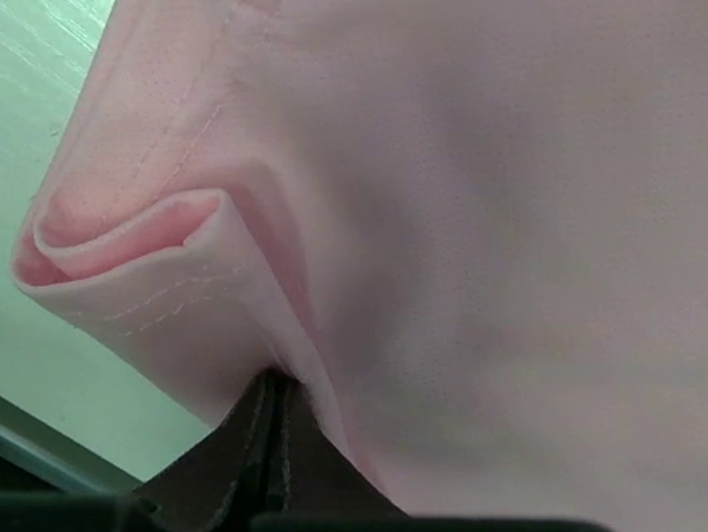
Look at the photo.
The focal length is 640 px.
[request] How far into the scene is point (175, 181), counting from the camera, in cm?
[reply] 12 cm from the camera.
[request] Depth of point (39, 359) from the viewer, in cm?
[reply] Maybe 15 cm.
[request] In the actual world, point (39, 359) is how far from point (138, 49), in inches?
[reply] Close to 3 in.
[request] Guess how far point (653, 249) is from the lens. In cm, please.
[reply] Roughly 13 cm.
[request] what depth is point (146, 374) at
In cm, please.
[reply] Roughly 14 cm from the viewpoint.
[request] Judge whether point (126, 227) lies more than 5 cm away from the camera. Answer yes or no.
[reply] yes
